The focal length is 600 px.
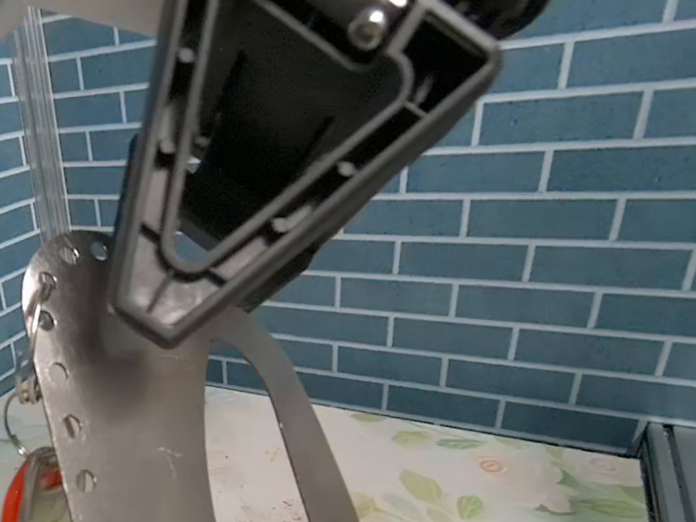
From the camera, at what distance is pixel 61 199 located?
0.827 m

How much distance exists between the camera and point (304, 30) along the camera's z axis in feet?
0.416

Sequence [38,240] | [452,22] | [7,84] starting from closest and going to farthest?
[452,22] → [7,84] → [38,240]

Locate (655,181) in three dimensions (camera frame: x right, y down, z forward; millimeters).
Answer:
(250, -53, 681)

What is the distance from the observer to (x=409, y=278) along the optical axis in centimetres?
74.8

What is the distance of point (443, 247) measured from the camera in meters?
0.733

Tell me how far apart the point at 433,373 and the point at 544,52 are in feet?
1.009

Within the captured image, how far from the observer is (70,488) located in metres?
0.117

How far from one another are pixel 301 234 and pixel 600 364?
0.667 meters

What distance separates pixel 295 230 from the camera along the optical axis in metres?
0.124

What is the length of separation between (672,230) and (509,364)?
174 millimetres

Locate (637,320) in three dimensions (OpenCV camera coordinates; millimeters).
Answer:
(263, 64, 713)

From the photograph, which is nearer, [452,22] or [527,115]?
[452,22]

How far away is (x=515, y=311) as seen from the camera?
73.5 centimetres

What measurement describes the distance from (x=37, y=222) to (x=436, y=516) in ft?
2.098

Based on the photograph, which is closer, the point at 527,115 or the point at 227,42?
the point at 227,42

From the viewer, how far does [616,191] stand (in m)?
0.688

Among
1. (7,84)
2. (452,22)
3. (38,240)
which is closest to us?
(452,22)

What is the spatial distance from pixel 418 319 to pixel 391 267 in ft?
0.213

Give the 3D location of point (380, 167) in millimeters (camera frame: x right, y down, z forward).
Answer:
(4, -15, 125)

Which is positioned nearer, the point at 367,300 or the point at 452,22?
the point at 452,22

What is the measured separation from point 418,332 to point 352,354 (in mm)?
81

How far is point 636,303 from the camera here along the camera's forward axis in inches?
27.90
